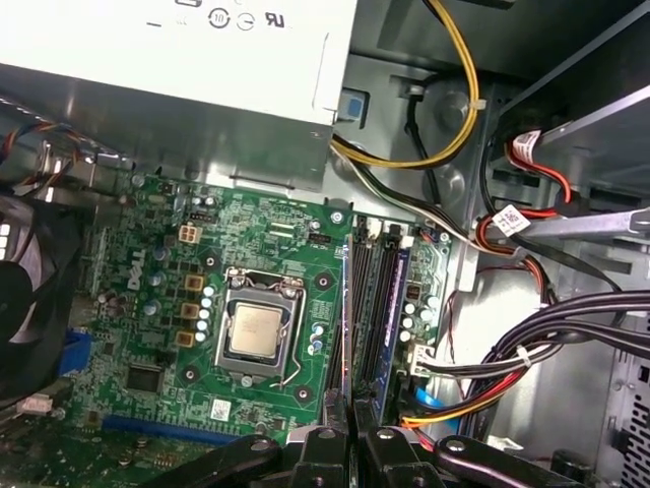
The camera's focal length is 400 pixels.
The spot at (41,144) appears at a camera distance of 21.1 cm.
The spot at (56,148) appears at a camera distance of 21.6 cm.
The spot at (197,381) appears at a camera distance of 26.3 cm.
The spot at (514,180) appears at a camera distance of 27.6 cm.
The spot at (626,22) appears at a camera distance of 16.6 cm.
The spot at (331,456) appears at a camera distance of 9.7 cm.
